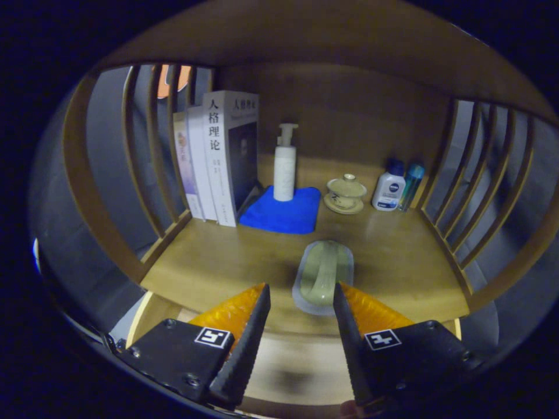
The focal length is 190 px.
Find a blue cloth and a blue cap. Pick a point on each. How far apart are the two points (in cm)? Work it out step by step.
Blue cloth: pixel (272, 216), depth ≈ 33.2 cm
Blue cap: pixel (415, 169), depth ≈ 35.7 cm
Gap in the image plane ≈ 32.3 cm
Depth gap = 35.7 - 33.2 = 2.5 cm
Total distance = √(gap in the image plane² + depth gap²) = √(32.3² + 2.5²) = 32.4 cm
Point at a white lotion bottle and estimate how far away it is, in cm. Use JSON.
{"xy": [286, 152], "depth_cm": 34.6}
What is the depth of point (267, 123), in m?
0.353
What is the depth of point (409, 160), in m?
0.369
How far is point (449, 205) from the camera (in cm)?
30.5
